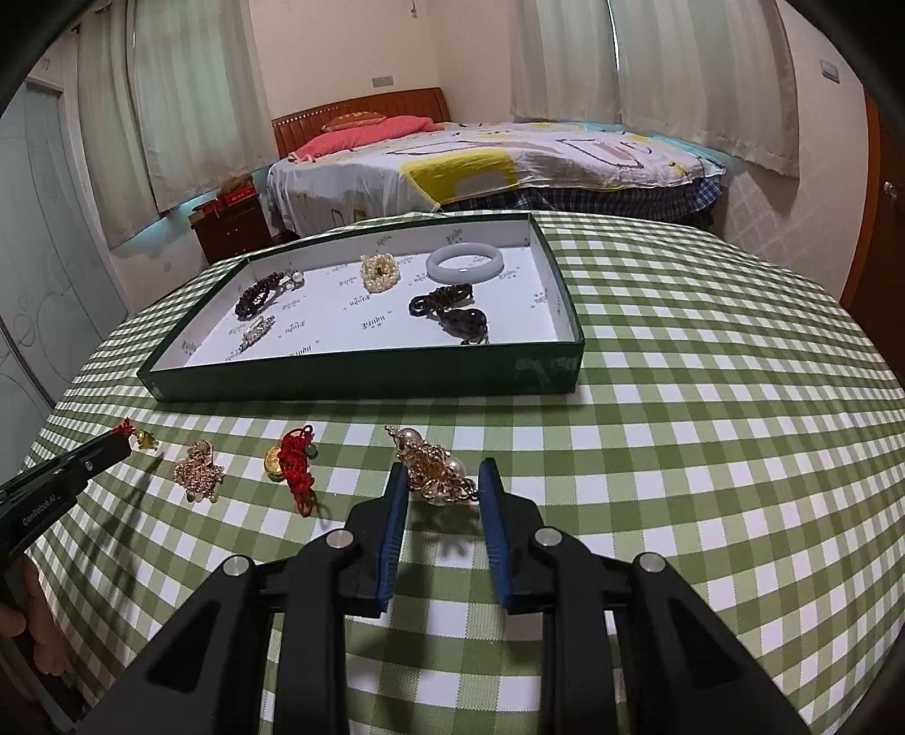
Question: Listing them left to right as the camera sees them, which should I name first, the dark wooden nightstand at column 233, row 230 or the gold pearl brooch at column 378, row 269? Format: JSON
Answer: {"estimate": "the dark wooden nightstand"}

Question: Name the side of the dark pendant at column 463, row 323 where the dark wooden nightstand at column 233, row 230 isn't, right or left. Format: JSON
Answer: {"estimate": "right"}

